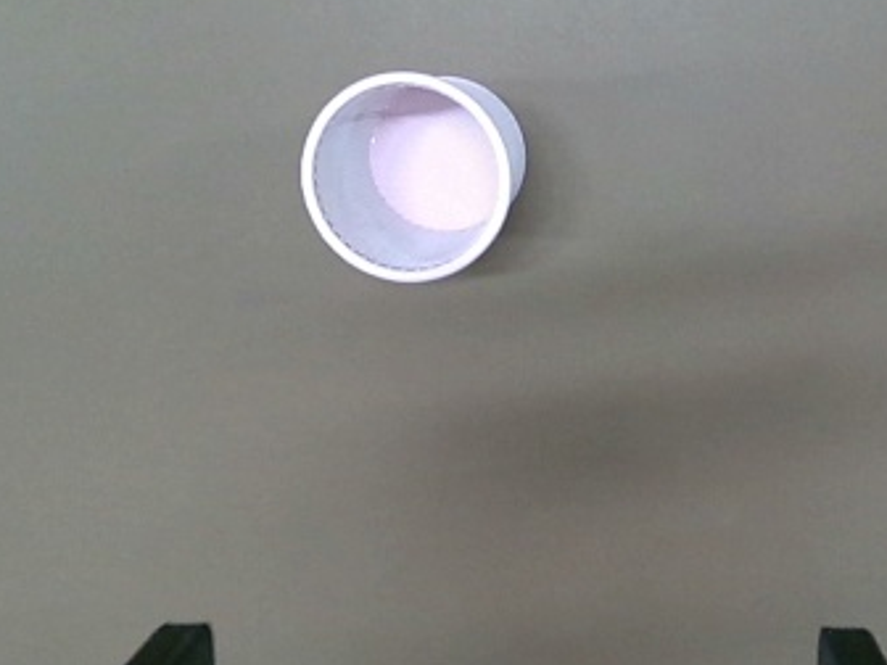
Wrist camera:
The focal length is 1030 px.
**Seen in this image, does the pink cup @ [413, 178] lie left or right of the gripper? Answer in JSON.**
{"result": "left"}

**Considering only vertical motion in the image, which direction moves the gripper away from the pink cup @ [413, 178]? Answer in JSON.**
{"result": "down"}

